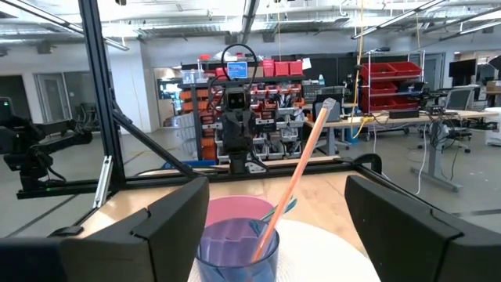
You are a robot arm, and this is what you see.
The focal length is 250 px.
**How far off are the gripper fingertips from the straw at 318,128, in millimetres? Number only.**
180

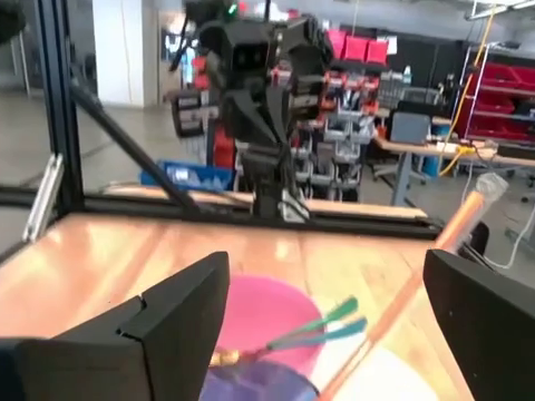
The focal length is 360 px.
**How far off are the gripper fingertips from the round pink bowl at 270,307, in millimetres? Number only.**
297

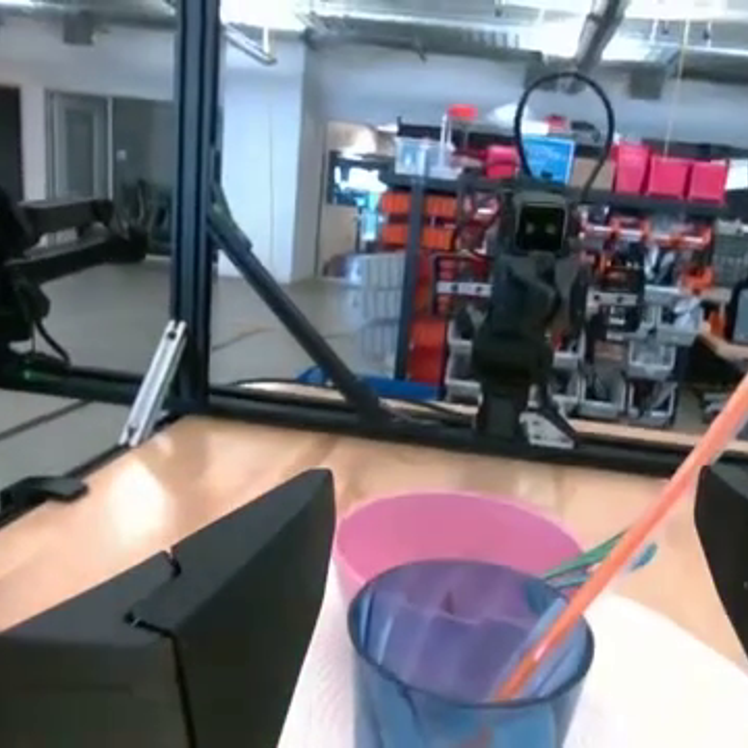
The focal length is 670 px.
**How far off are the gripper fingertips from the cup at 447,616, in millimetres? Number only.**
192

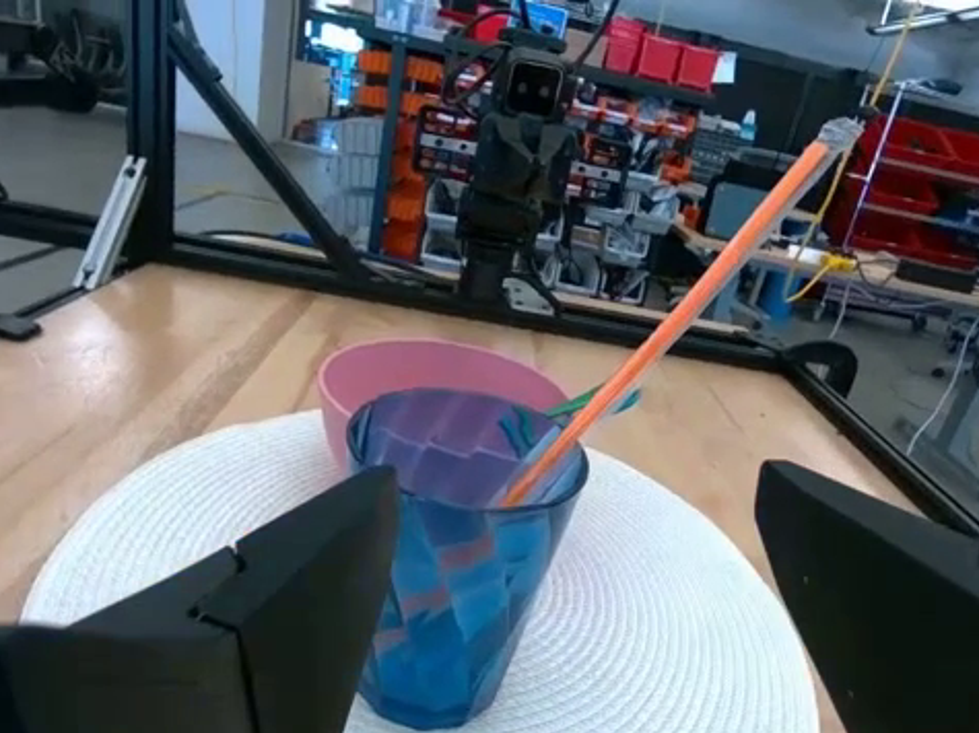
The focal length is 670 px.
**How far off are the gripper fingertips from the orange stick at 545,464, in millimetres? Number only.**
136

